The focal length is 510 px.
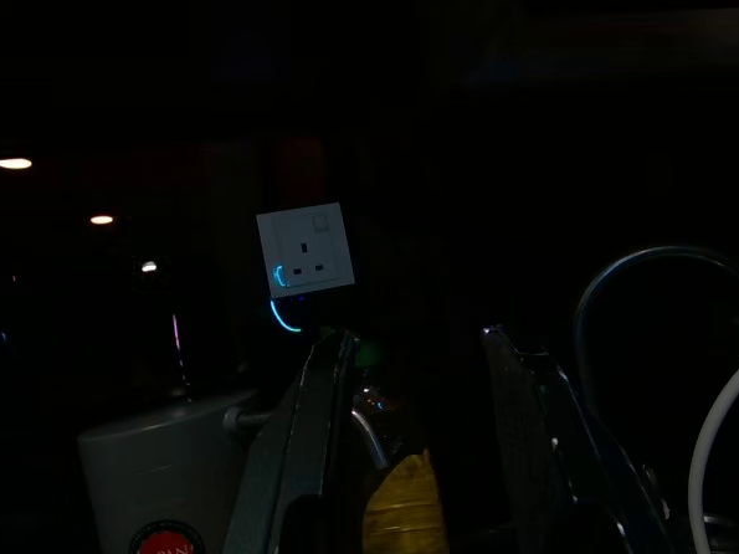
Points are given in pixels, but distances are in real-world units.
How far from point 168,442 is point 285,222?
239 millimetres

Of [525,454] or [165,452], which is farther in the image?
[165,452]

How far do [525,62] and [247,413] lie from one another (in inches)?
17.16

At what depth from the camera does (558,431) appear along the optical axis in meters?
0.072

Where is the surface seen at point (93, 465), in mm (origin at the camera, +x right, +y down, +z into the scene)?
(-187, 128, 339)

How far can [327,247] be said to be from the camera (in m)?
0.503

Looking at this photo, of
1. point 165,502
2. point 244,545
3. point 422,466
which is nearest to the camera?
point 244,545

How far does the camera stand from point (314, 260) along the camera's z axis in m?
0.500

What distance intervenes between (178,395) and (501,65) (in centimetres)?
46.3

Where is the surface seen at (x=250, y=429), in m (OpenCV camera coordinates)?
(-0.083, 0.107, 0.350)

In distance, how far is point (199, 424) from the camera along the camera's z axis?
342 millimetres

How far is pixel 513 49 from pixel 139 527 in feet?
1.687

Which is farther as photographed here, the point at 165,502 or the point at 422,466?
the point at 422,466

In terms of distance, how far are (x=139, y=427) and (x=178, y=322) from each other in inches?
6.35

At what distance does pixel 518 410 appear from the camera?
0.086m

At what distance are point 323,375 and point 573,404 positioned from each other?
0.133 ft

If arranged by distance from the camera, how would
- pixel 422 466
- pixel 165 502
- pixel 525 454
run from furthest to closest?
pixel 422 466, pixel 165 502, pixel 525 454

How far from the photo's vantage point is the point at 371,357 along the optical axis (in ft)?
1.410

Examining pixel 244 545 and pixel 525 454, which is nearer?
pixel 244 545

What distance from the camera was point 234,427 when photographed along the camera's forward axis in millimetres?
346

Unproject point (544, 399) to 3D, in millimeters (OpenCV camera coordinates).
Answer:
(27, 19, 77)

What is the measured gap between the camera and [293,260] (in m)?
0.497

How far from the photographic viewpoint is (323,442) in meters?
0.072
